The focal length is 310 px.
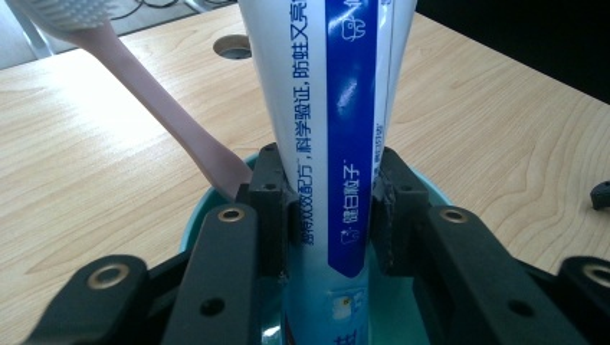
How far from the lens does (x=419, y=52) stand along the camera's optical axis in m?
0.354

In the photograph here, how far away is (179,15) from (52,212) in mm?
1595

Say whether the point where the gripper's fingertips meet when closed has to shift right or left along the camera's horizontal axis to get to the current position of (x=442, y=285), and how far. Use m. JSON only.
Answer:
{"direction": "right", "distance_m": 0.018}

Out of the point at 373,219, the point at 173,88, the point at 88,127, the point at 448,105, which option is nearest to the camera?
the point at 373,219

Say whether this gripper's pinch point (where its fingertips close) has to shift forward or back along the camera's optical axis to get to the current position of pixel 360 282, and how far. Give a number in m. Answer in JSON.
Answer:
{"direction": "back", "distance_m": 0.021}

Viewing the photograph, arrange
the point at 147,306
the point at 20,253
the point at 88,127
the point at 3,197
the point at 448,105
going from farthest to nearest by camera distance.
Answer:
the point at 448,105
the point at 88,127
the point at 3,197
the point at 20,253
the point at 147,306

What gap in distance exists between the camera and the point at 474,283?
0.053 meters

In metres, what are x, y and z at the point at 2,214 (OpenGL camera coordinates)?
(-0.187, -0.026, -0.191)

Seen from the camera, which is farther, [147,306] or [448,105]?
[448,105]

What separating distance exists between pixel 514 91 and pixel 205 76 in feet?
1.032

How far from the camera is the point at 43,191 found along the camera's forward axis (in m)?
0.203

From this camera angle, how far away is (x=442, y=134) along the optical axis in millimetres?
272

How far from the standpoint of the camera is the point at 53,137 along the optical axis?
23.2 centimetres

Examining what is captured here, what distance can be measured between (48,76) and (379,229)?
326 mm

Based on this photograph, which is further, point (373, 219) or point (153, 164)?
point (153, 164)

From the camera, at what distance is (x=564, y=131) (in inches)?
11.45

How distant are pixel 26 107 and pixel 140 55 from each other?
0.343 ft

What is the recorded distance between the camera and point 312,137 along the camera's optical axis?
0.245 ft

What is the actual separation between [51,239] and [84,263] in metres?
0.028

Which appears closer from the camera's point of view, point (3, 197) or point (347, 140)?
point (347, 140)

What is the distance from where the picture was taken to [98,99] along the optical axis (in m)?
0.261

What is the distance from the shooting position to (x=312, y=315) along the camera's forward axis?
0.091 meters

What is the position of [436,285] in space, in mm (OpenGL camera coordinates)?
(28, -24, -65)

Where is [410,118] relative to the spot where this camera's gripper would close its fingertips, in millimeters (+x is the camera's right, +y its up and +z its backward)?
(85, 51, -170)

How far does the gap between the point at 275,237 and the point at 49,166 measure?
8.72 inches

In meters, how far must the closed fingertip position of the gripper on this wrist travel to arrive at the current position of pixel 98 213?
0.167

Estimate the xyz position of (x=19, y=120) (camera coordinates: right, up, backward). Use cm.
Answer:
(-22.1, 4.1, -23.9)
